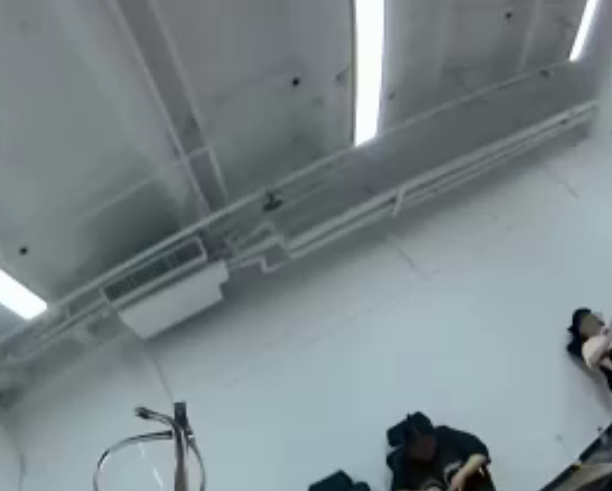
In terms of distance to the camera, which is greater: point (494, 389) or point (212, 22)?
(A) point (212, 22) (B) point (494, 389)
B
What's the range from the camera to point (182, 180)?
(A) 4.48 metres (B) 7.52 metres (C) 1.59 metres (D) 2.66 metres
D
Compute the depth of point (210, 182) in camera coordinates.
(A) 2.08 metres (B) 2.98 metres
B
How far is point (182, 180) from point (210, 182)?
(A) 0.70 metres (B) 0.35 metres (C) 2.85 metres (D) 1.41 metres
B
